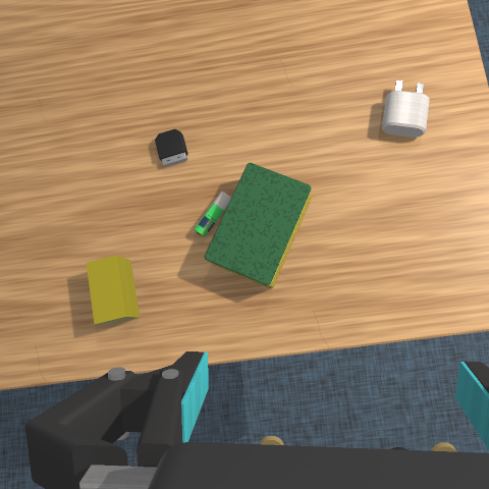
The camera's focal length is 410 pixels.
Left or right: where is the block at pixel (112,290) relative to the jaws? Left.
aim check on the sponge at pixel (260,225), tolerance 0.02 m No.
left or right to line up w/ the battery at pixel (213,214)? Left.
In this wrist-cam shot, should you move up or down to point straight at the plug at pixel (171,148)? Up.
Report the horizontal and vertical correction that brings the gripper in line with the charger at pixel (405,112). Right 0.099 m, up 0.111 m.
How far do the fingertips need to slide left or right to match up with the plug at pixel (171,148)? Left 0.149 m.
